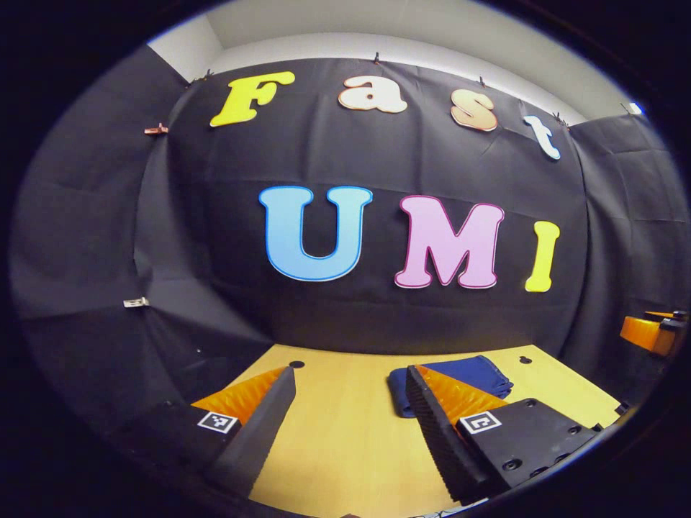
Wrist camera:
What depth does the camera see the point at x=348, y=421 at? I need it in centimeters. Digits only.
44.5
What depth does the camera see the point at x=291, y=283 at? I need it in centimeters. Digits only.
72.2
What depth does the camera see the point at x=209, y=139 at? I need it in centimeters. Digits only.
64.0
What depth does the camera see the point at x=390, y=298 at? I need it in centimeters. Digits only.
71.3
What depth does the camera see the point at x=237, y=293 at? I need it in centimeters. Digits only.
74.1
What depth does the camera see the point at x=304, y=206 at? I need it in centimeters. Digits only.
67.2
